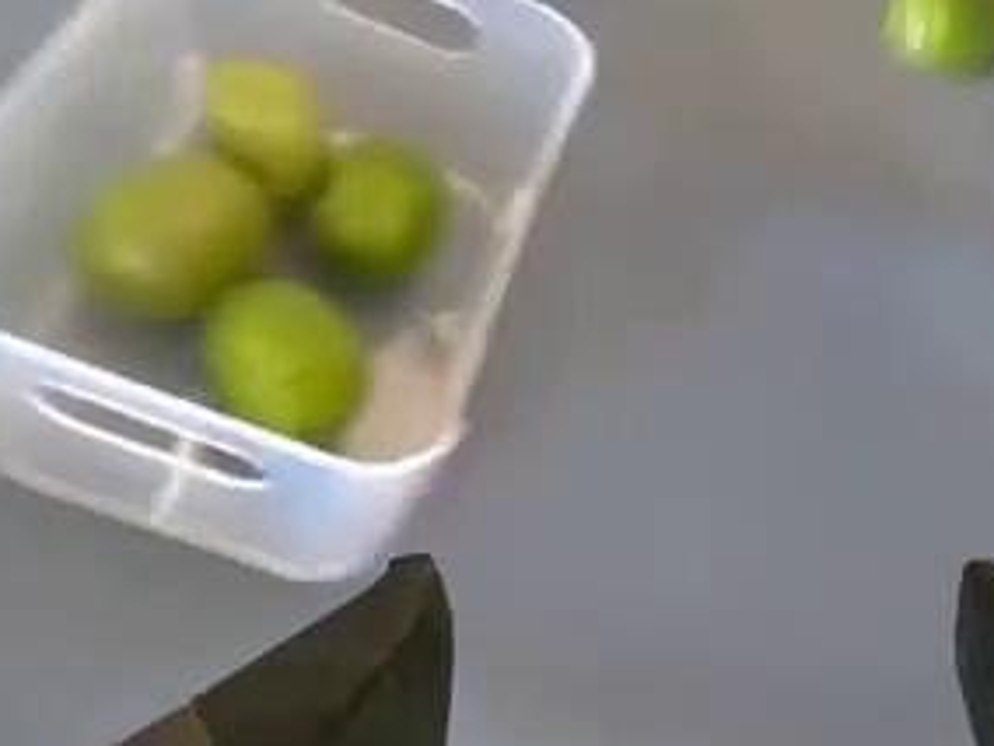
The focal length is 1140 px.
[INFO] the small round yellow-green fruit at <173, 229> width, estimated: 5.7 cm
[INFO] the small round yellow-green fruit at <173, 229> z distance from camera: 33.2 cm
